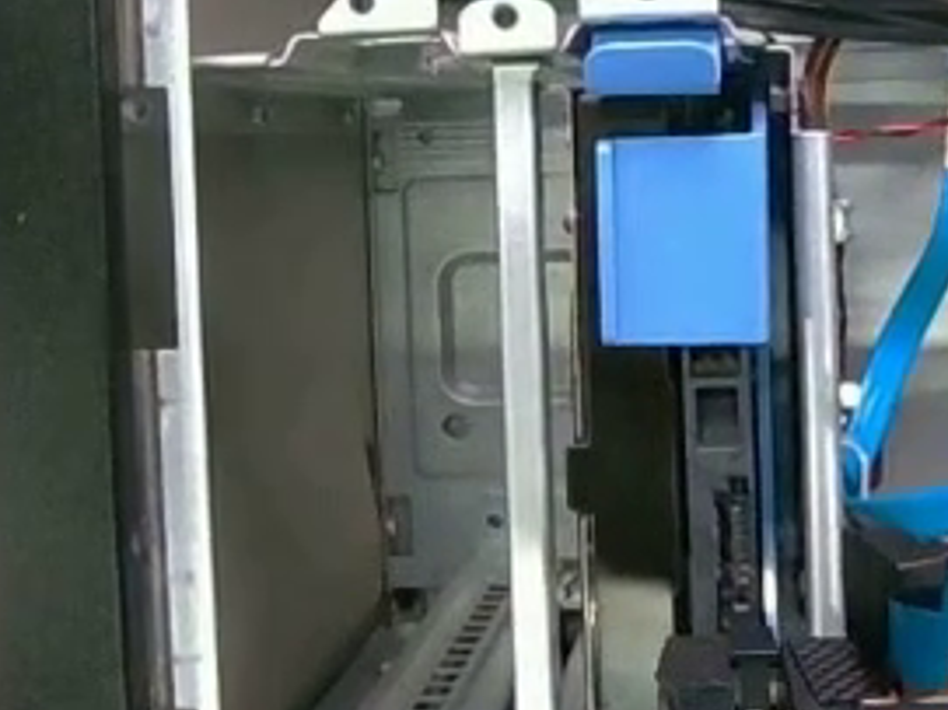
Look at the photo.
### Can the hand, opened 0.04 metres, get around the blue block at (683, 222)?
yes

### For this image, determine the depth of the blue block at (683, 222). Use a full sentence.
The blue block at (683, 222) is at a depth of 17.5 centimetres.

